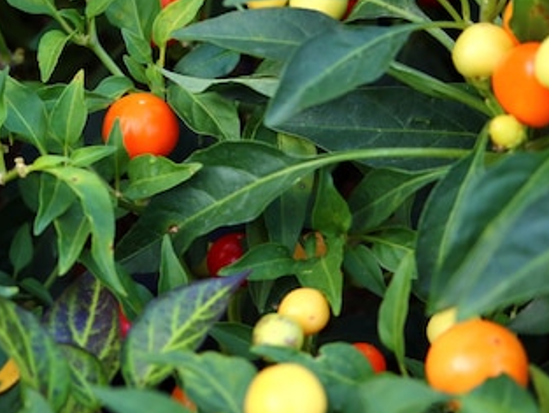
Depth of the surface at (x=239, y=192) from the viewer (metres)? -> 0.558
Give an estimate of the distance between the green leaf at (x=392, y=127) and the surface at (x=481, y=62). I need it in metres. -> 0.057
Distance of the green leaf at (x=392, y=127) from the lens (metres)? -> 0.563
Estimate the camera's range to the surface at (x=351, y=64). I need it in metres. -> 0.508
